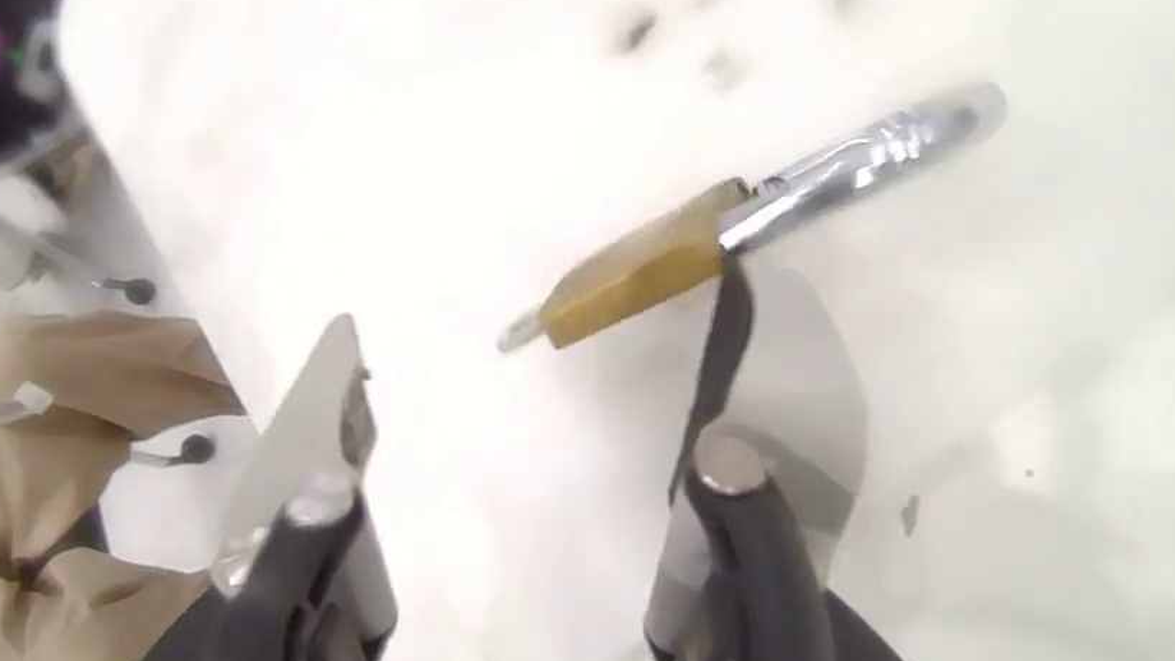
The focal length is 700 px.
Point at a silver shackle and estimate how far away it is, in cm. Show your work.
Position in the image: (882, 157)
Opposite edges: (720, 235), (1003, 93)
Apparent span = sqrt((1003 - 720)^2 + (235 - 93)^2) = 317 px
True span ≈ 5.6 cm
Depth = focal length * true span / apparent span = 700 * 5.6 / 317 = 12.4 cm
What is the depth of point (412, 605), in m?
0.217
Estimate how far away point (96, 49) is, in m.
0.363
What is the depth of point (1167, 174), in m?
0.105
